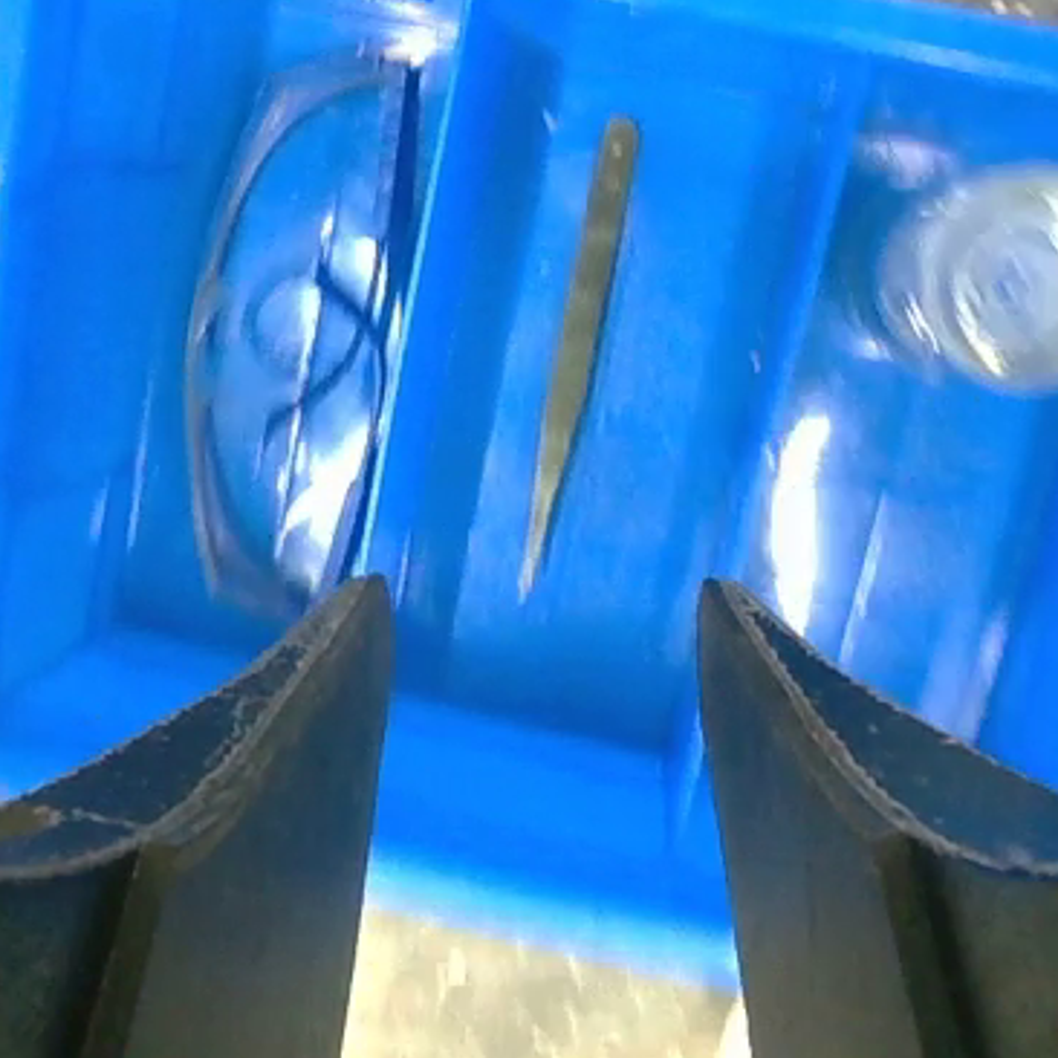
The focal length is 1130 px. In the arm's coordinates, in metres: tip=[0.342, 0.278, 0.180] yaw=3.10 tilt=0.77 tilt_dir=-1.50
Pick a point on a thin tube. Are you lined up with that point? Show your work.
Thin tube: pixel (582, 359)
Spot straight below the gripper: (608, 463)
Gap right in the picture: about -0.006 m
Gap up in the picture: about 0.028 m
Picture right, in the arm's axes = (cos(yaw), sin(yaw)) = (cos(3.10), sin(3.10)) = (-0.999, 0.042)
Picture up, in the arm's axes = (-sin(yaw), cos(yaw)) = (-0.042, -0.999)
Move = gap right * picture right + gap up * picture up = -0.006 * (-0.999, 0.042) + 0.028 * (-0.042, -0.999) = (0.005, -0.028) m
Target = tip + move = (0.342, 0.278) + (0.005, -0.028) = (0.347, 0.250) m
Distance to move = sqrt(0.005^2 + (-0.028)^2) = 0.028 m
Lined up (within 0.02 m)? 0.028 >= 0.02, so no
